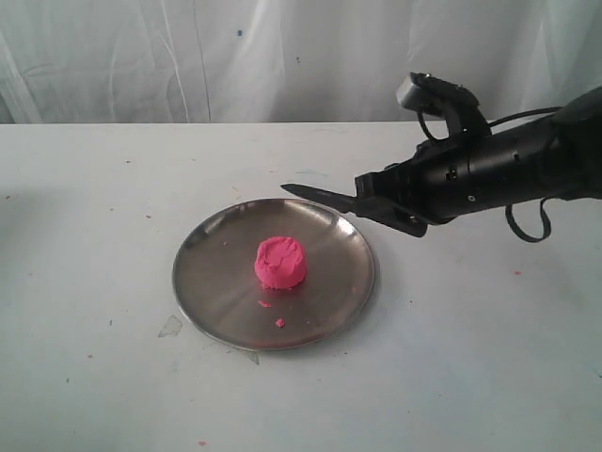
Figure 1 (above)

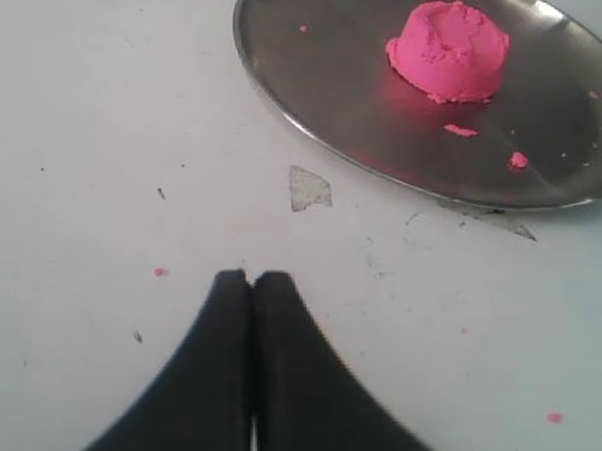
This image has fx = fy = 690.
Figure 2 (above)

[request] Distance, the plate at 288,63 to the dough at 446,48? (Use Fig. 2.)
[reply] Around 9.4 cm, point to point.
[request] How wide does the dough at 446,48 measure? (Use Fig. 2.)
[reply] Looks like 7.0 cm.
